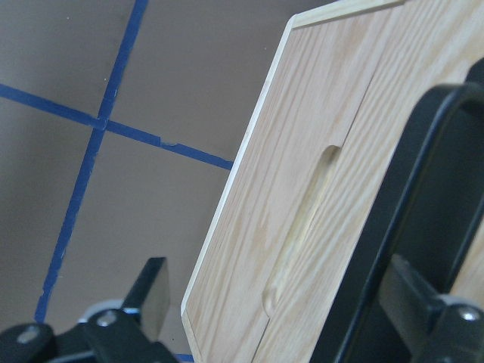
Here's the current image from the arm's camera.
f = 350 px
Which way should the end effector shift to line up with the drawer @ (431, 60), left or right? The side of the gripper that the drawer @ (431, 60) is on is the right.
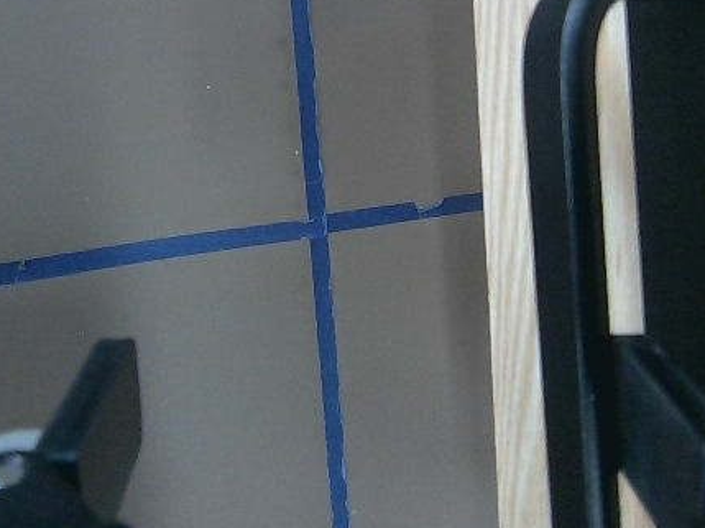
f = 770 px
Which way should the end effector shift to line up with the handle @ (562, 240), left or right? The side of the gripper that the handle @ (562, 240) is on is the right.
